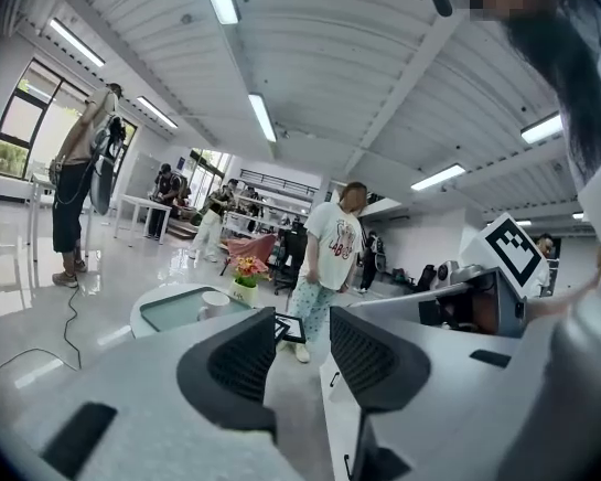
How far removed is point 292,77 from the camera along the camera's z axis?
1571 millimetres

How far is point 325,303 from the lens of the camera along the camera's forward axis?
52.23 inches

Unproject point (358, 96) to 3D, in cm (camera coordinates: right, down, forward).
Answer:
(74.0, -182.2, 161.2)

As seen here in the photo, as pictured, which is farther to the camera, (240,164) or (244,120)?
(240,164)

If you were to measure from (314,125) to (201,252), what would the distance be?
3.232 metres

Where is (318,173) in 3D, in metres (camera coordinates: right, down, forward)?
(0.461, -1.754, 4.149)

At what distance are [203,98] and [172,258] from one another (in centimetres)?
292.7

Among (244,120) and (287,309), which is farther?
(244,120)

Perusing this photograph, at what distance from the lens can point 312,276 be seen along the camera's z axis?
1.200m

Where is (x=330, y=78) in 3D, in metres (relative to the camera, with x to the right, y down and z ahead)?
(0.348, -1.928, 1.462)

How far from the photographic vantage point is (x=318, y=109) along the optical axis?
209.3cm

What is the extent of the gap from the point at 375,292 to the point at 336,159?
11.463ft

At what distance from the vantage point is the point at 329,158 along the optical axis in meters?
3.562

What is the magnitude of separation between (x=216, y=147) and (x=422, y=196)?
5864mm

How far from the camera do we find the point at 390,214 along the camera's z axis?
5.363 m

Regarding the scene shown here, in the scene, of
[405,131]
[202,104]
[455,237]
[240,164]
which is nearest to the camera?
[405,131]

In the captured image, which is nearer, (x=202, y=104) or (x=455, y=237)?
(x=202, y=104)

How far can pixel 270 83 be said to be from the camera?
172.6 cm

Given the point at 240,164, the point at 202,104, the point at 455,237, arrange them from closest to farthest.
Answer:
the point at 202,104 < the point at 455,237 < the point at 240,164

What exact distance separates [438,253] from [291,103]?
4.935 m

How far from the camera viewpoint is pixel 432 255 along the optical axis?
393.8cm

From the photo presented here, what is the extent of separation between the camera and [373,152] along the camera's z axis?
2570 mm

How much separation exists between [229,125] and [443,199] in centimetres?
544.7
